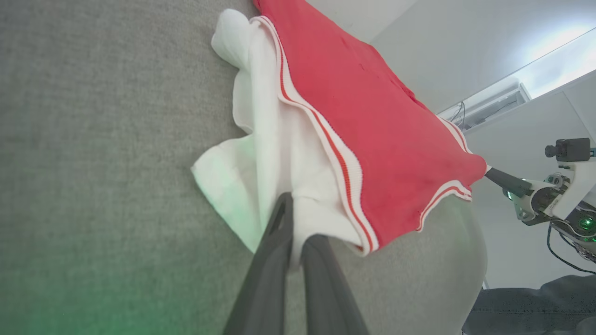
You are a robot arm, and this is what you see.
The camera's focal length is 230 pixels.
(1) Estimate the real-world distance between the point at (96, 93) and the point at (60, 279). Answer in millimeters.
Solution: 77
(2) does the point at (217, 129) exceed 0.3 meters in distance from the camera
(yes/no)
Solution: no
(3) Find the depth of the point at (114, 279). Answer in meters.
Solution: 0.082
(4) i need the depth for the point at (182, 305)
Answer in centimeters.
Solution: 9.2
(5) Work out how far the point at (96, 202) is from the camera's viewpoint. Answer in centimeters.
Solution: 8.7
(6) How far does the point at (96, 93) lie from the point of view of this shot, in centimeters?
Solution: 10.1
